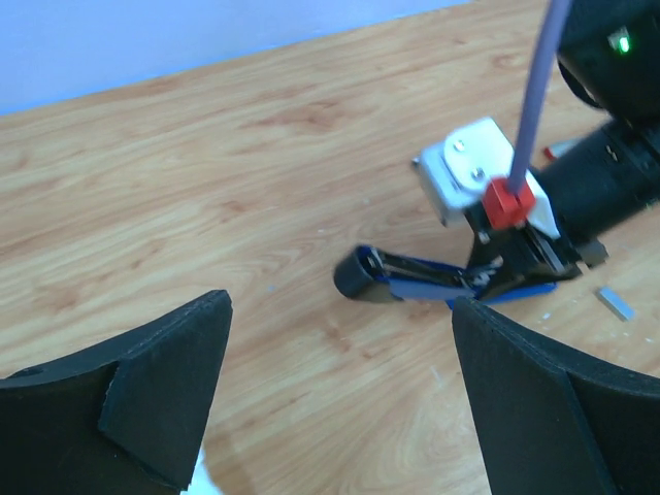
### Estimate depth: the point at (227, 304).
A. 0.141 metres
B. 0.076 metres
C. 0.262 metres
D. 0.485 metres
A

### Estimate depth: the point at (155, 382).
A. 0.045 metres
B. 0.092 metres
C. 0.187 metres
B

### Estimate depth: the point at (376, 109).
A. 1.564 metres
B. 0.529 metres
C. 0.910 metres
B

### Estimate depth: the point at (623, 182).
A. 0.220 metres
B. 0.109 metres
A

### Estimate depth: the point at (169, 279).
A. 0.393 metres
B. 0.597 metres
A

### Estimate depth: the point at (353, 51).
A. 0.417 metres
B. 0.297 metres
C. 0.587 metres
C

